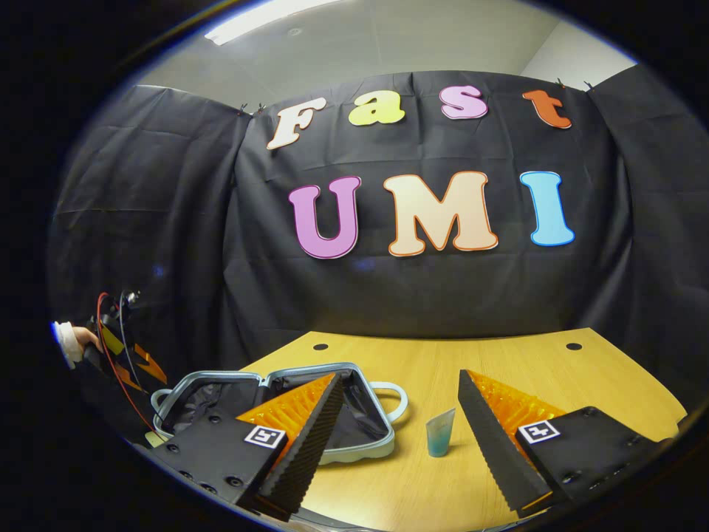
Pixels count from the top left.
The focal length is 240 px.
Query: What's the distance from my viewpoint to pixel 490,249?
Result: 66.9 centimetres
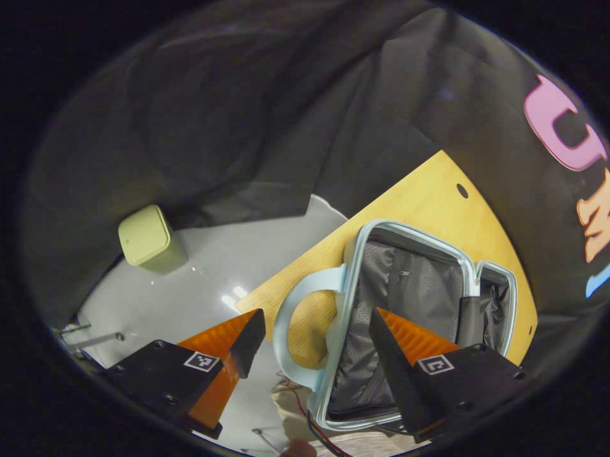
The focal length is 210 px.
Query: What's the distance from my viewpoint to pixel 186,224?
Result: 78.7 centimetres
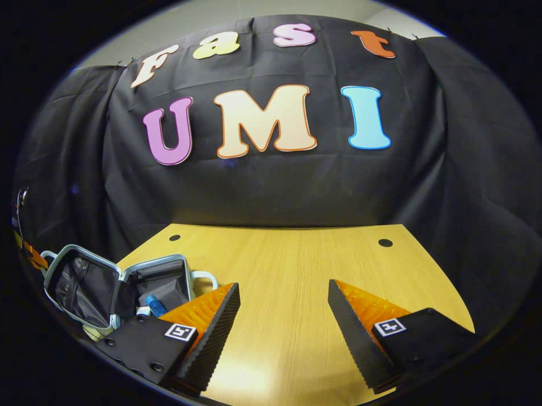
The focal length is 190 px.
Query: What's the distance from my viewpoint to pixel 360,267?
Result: 46.4 centimetres
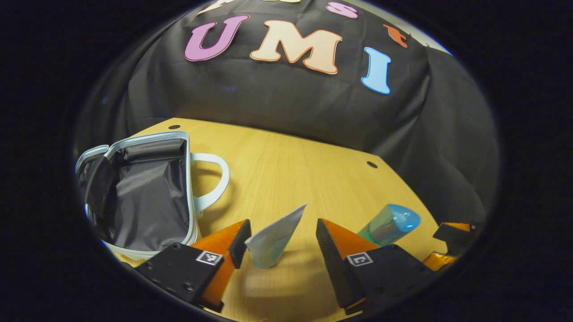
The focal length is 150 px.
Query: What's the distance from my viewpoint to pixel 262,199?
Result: 24.4 centimetres
